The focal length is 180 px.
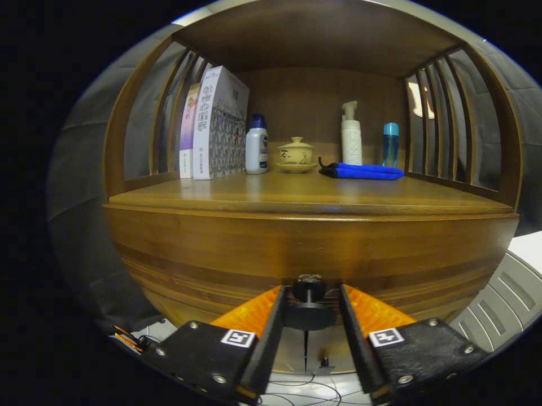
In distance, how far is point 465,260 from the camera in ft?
0.321

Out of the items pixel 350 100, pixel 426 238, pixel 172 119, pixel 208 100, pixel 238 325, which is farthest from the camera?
pixel 350 100

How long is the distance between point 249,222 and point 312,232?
0.047 meters

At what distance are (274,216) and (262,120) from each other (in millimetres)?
275

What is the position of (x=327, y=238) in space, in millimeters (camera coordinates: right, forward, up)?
(40, 127, -30)

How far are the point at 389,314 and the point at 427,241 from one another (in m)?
0.082

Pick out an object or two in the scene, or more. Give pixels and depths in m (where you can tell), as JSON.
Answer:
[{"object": "brown wooden drawer", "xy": [306, 248], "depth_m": 0.131}, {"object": "wooden worktop", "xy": [306, 194]}, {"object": "folded blue cloth", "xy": [362, 171], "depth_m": 0.277}, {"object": "white bottle", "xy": [256, 145], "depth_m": 0.330}, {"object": "blue bottle", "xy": [390, 145], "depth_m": 0.311}, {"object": "pump bottle", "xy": [351, 135], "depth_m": 0.333}]

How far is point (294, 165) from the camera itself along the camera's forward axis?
34.5cm

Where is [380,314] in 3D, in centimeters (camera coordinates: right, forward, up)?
(5.9, 7.4, -7.6)

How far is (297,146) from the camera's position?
0.326 m

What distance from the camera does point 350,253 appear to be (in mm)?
125

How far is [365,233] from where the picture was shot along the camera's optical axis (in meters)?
0.119

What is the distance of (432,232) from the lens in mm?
105

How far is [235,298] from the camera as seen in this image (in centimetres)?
15.6

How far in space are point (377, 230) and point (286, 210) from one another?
0.230 feet

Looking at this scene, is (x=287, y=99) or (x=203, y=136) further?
(x=287, y=99)

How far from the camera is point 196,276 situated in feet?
0.526

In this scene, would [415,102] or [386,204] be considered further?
[415,102]
